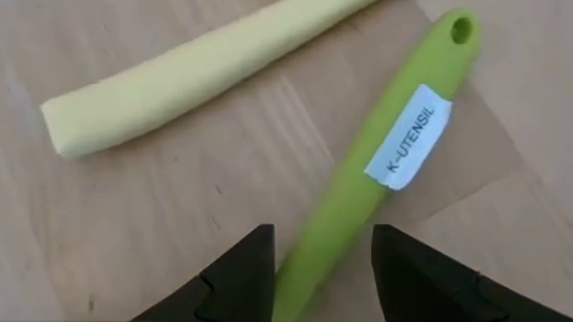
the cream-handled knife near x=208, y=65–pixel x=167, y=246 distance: 0.052 meters
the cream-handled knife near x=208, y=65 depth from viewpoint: 0.115 meters
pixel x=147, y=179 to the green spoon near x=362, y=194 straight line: 0.061 meters
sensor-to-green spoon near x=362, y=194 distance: 0.105 meters
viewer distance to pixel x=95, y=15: 0.126 meters
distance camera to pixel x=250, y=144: 0.118 meters
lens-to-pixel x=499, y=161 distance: 0.115 meters
